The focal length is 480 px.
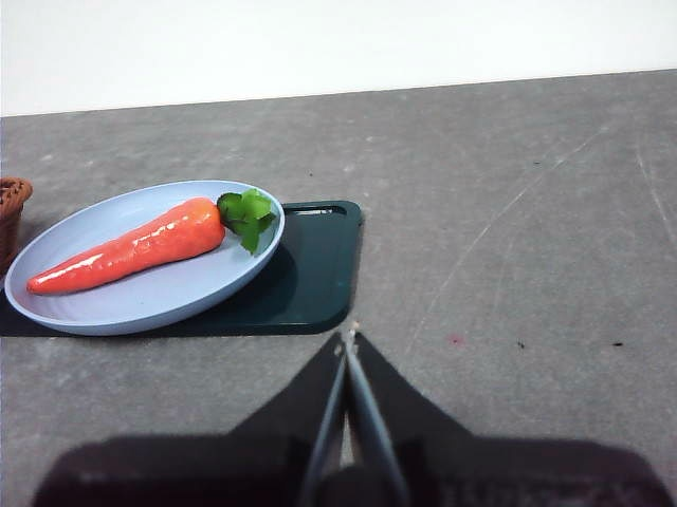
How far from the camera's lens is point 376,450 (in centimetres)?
8.7

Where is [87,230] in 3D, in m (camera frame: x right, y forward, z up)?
(-0.219, 0.404, 0.018)

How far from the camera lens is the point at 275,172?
52.5cm

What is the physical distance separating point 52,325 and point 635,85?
734 millimetres

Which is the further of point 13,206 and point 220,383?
point 13,206

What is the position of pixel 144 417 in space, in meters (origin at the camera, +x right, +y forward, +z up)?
(-0.111, 0.264, -0.091)

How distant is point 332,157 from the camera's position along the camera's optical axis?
544 mm

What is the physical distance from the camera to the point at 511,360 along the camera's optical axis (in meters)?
0.272

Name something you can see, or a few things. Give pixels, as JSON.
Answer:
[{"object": "plate", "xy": [160, 301]}]

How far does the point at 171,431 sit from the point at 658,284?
1.019ft

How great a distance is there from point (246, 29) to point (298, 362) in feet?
1.962

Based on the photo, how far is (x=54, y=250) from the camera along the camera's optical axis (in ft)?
1.241

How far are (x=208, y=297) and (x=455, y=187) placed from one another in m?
0.260

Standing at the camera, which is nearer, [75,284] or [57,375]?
[57,375]

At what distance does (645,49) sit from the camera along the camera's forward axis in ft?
2.216

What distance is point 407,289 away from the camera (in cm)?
33.4

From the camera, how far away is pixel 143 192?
0.437 meters

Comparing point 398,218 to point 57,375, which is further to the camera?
point 398,218
